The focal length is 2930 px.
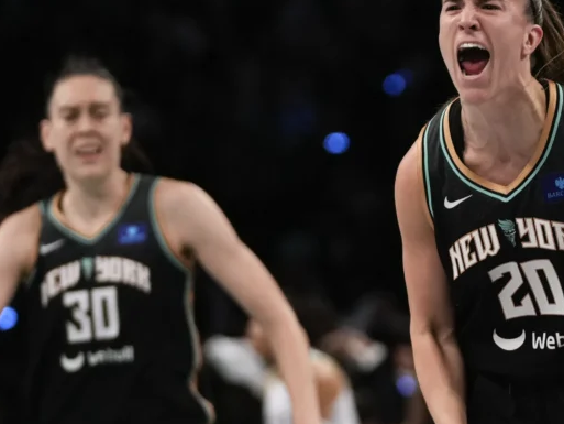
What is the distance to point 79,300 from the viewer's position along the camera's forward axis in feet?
32.3

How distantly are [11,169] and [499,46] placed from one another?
4913 mm

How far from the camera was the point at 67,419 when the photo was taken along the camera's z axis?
9.84 meters

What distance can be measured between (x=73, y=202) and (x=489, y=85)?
146 inches

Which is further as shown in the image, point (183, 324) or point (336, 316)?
point (336, 316)

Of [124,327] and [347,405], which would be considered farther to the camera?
[347,405]

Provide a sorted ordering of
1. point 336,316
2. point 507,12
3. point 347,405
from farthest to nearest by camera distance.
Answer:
point 336,316
point 347,405
point 507,12

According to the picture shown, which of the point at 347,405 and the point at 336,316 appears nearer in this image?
the point at 347,405

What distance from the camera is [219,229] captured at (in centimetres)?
992

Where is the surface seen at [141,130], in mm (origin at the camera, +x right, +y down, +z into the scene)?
(-876, -507, 18246)

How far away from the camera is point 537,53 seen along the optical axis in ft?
24.6

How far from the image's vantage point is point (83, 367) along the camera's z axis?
32.2ft

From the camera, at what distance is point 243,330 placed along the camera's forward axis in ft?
63.3

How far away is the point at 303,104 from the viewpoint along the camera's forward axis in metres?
20.4

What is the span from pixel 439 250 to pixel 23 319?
12.3 meters

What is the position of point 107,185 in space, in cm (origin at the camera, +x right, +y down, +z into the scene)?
(-61, -9, 1020)

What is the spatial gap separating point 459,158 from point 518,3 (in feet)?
1.45

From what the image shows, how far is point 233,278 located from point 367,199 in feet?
35.2

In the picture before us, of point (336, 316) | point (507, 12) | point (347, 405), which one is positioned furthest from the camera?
point (336, 316)

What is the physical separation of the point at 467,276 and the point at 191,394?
3032 millimetres

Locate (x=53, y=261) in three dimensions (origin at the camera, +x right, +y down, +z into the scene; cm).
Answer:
(-78, 17, 1004)

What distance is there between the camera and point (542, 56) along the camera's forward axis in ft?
24.5

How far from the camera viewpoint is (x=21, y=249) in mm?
10139
